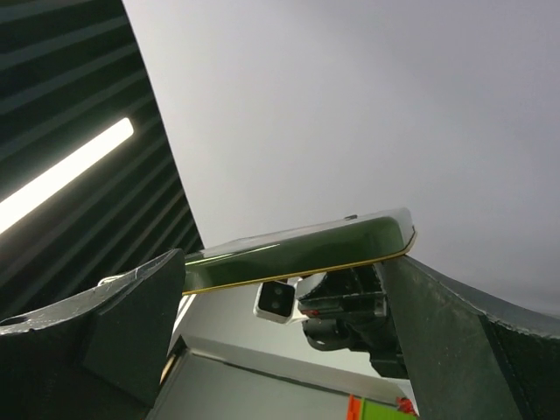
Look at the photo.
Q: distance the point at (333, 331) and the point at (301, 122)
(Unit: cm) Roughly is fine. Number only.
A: 36
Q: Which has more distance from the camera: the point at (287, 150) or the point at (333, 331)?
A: point at (287, 150)
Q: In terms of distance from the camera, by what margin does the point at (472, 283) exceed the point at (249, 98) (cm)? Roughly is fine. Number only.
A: 14
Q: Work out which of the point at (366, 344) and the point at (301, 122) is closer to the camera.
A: point at (366, 344)
